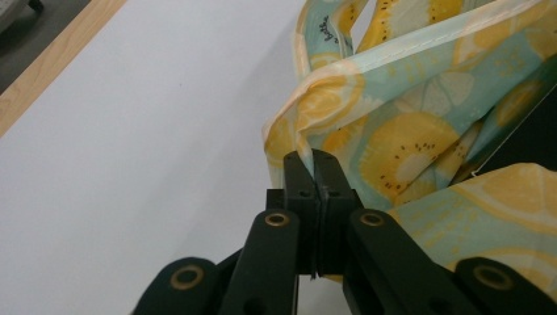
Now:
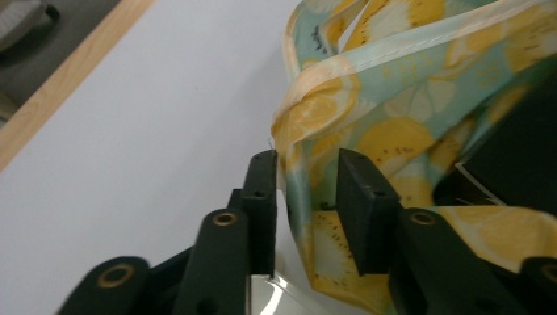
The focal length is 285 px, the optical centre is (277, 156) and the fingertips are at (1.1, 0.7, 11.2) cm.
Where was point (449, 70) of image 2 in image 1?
[462, 65]
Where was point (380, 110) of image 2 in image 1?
[390, 106]
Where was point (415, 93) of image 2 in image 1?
[427, 87]
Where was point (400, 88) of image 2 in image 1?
[407, 86]
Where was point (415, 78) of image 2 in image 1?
[423, 76]
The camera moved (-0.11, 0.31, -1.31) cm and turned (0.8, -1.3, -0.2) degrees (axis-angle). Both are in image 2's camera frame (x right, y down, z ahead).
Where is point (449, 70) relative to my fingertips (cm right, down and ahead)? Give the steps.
Same point in image 1: (462, 65)
Lens distortion: small
With the camera's turn undone = (462, 65) rotated by (-0.8, 1.3, 0.2) degrees = (471, 69)
Disparity in x = 471 - 449 = 22 px
Pixels from centre = 471 - 277 = 194 px
Depth = (focal length * move right - pixels from centre * move ahead) / disparity = (285 * (-0.11) - 194 * (-1.31)) / 22 = (-31.35 - (-254.14)) / 22 = 222.79 / 22 = 10.1 cm
Right of the camera = (x - centre x) * depth / focal length = (449 - 277) * 10.1 / 285 = 6.1 cm
Down from the camera = (y - centre y) * depth / focal length = (70 - 156) * 10.1 / 285 = -3.0 cm
Offset = (right, down, depth) - fingertips = (6.1, -3.0, 10.1) - (1.1, 0.7, 11.2) = (5.0, -3.7, -1.1) cm
Is that point where the fingertips would close? no
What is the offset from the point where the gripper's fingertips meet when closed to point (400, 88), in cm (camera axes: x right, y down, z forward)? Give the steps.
Same point in image 1: (407, 86)
Lens distortion: small
With the camera's turn undone = (407, 86) rotated by (-0.8, 1.3, 0.2) degrees = (415, 90)
Disparity in x = 415 - 400 = 15 px
Pixels from centre = 415 - 277 = 138 px
Depth = (focal length * move right - pixels from centre * move ahead) / disparity = (285 * (-0.11) - 138 * (-1.31)) / 15 = (-31.35 - (-180.78)) / 15 = 149.43 / 15 = 10.0 cm
Right of the camera = (x - centre x) * depth / focal length = (400 - 277) * 10.0 / 285 = 4.3 cm
Down from the camera = (y - centre y) * depth / focal length = (88 - 156) * 10.0 / 285 = -2.4 cm
Offset = (right, down, depth) - fingertips = (4.3, -2.4, 10.0) - (1.1, 0.7, 11.2) = (3.2, -3.1, -1.2) cm
Is that point where the fingertips would close? no
